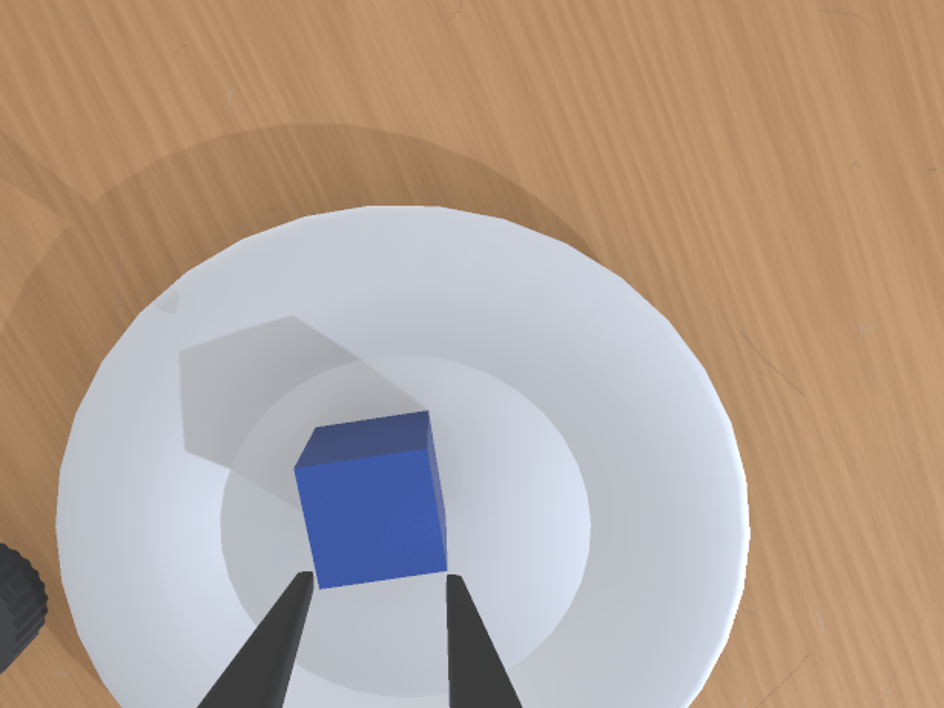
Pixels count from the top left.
Need the left-right offset of the plate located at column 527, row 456 wrt the fingertips. In cm, please. A rough figure will do. Answer in a sentence. That's 4 cm right.
Left of the end effector or right of it, where's point column 798, row 106? Tell me briefly. Point column 798, row 106? right.
Point column 346, row 11 — how much sideways and how much up or down to line up, in cm? A rough figure will do. Tell me briefly. 1 cm left and 14 cm up, then it's aligned.
Could you estimate how far the plate is from the camera, in cm? A rough figure will do. Tell me briefly. Roughly 24 cm.
What's the approach distance from the fingertips to the block, in cm? A rough figure will do. Tell me briefly. Roughly 3 cm ahead of the tips.
